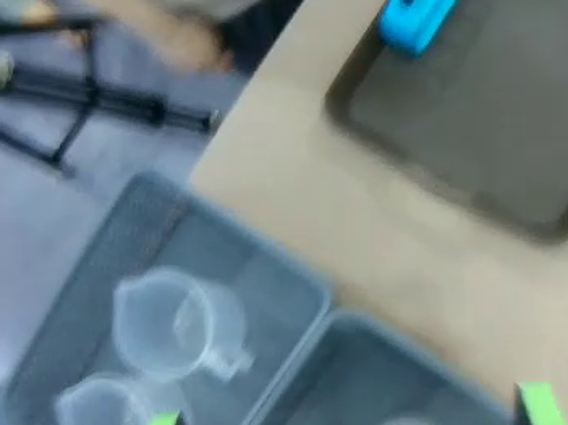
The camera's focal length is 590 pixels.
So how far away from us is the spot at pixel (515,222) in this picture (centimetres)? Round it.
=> 55 cm
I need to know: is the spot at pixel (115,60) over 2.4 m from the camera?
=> nope
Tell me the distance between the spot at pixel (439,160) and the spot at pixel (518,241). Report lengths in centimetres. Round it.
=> 12 cm
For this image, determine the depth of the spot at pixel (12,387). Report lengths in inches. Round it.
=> 21 in
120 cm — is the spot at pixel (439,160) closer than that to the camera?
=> yep
